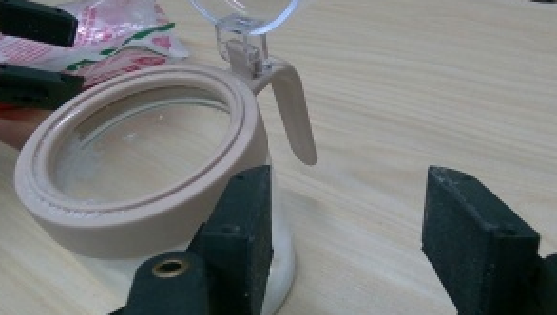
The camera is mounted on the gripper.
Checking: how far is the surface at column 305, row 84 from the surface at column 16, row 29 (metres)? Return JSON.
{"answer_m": 0.188}
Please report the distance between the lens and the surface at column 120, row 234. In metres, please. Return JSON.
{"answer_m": 0.114}
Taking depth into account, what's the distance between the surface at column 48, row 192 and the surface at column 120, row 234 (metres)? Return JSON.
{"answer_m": 0.029}
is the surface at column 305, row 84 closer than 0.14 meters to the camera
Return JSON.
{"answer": false}
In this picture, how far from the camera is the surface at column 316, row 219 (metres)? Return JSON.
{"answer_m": 0.216}
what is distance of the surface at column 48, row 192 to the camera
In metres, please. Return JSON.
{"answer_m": 0.125}
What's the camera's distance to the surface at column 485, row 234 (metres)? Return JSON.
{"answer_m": 0.069}
